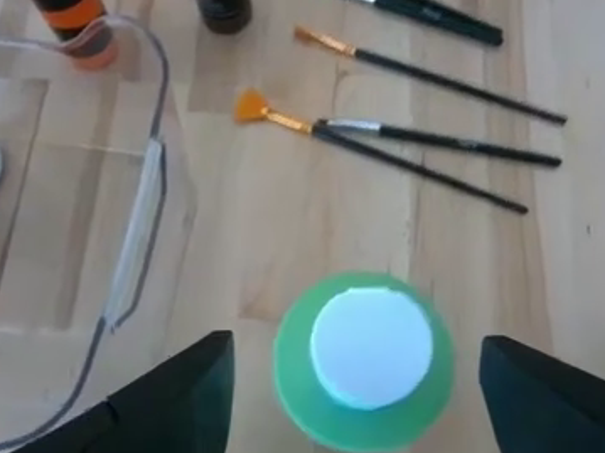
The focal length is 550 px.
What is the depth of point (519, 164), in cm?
31.3
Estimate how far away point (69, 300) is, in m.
0.29
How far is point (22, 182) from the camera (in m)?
0.32
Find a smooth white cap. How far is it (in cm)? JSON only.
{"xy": [369, 342], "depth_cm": 12.2}
